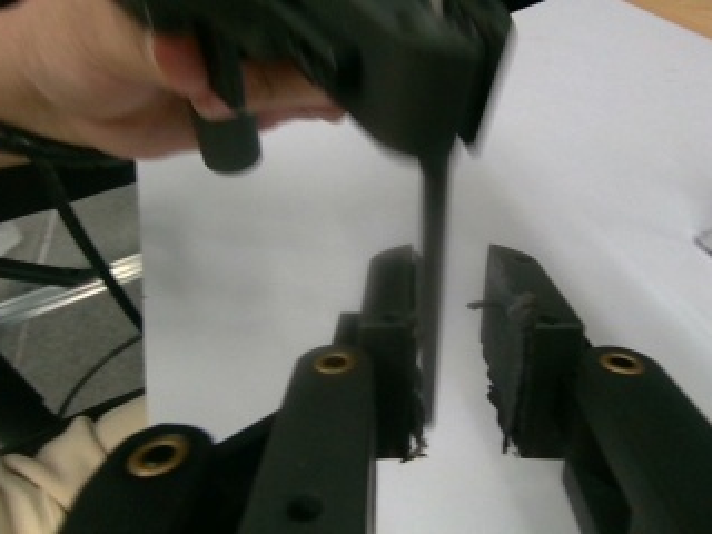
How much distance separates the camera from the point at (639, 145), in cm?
32 cm
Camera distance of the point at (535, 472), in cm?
21 cm
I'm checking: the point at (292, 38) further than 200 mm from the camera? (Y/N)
N
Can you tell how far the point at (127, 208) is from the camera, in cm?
159 cm
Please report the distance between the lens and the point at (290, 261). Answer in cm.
33 cm
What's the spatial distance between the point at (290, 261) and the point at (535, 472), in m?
0.20 m
